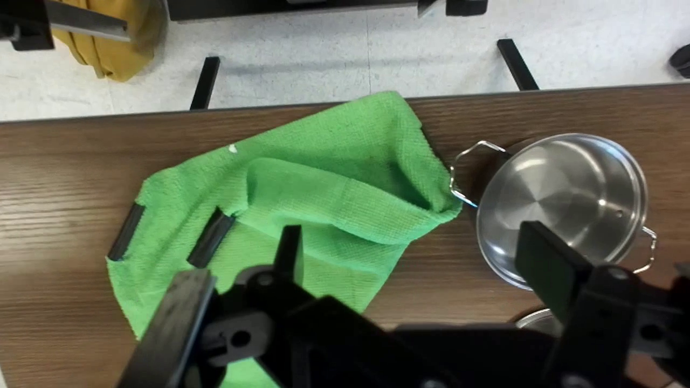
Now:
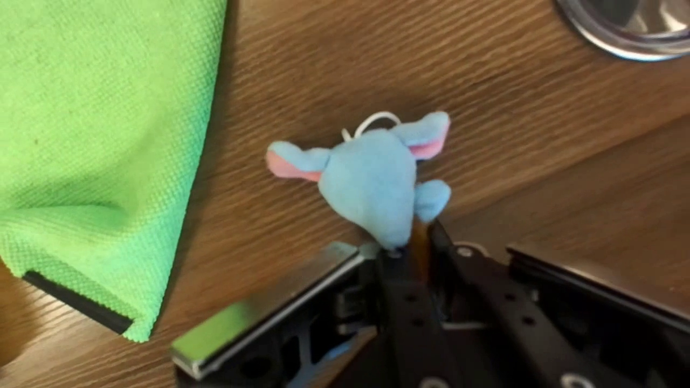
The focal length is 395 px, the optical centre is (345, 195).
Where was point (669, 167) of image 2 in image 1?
out of view
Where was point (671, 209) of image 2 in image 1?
out of view
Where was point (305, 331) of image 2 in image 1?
on the gripper
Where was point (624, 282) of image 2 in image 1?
on the gripper
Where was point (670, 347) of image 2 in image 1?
on the gripper
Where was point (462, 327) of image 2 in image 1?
on the gripper
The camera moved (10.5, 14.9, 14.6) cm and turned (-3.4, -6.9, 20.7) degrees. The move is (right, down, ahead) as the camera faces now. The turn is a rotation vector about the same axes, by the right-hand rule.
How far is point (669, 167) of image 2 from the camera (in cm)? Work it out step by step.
Match in image 1: out of view, so can't triangulate
Depth ≈ 17.0 cm
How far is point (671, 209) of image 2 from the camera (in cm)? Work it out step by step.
Match in image 1: out of view, so can't triangulate
Depth ≈ 17.7 cm
